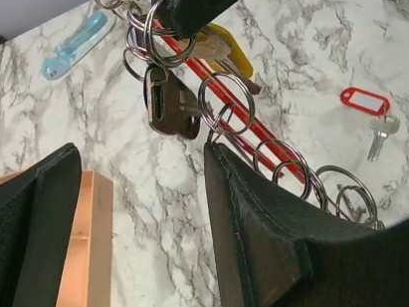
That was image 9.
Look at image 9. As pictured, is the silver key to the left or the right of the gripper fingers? Right.
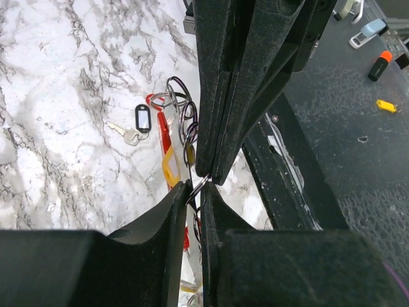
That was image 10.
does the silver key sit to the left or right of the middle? Left.
